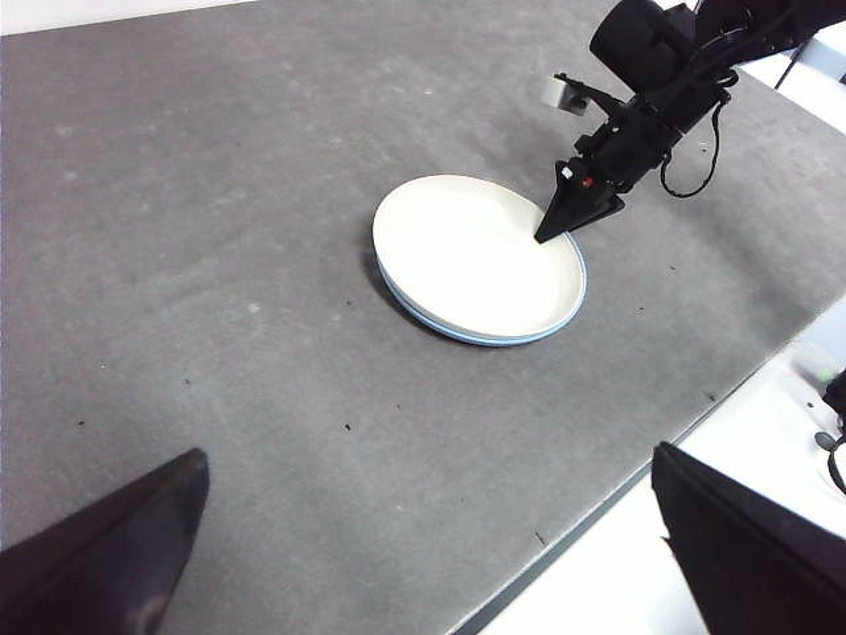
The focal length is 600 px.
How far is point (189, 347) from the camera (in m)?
0.466
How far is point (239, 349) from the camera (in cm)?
47.3
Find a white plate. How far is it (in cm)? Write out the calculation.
Pixel: (459, 254)
Opposite edges: (376, 211), (575, 311)
Size in the image = √((575 − 376)² + (311 − 211)²) = 223 px
Actual size ≈ 19.9 cm
Distance = focal length × actual size ÷ size in the image = 600 × 19.9 ÷ 223 = 53.5 cm
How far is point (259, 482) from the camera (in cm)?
40.9
